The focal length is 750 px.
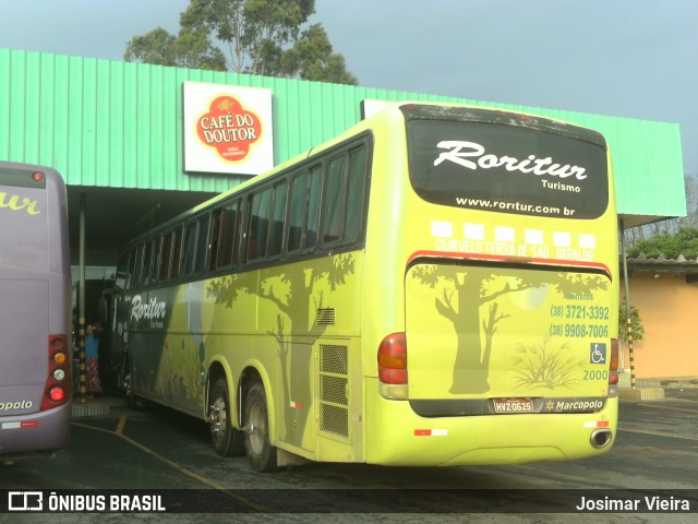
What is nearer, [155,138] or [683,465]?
[683,465]

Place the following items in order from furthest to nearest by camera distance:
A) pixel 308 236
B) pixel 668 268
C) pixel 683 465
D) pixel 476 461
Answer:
pixel 668 268, pixel 683 465, pixel 308 236, pixel 476 461

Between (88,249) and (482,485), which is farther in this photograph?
(88,249)

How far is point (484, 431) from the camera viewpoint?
6066 mm

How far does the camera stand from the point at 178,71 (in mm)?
14969

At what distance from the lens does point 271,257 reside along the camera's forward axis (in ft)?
26.6

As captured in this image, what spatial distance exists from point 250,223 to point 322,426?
10.1 feet

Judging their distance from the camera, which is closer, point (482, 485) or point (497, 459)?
point (497, 459)

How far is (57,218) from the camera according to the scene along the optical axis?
672cm

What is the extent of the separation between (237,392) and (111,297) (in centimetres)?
966

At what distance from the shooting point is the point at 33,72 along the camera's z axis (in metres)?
13.9

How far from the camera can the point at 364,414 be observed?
19.8 ft

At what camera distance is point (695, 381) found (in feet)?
69.1

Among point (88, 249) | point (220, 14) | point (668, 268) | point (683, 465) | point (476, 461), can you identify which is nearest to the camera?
point (476, 461)

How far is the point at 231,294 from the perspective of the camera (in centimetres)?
916

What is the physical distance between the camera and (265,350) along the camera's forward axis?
802 cm

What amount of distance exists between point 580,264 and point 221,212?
5.05 m

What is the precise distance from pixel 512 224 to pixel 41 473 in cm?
579

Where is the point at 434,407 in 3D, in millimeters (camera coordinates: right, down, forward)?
(677, 1151, 5953)

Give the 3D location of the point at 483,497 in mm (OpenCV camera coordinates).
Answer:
(1279, 2232, 7152)

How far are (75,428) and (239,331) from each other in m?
4.96

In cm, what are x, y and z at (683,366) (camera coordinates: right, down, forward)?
(945, 295, 2130)

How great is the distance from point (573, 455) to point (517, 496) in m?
1.02
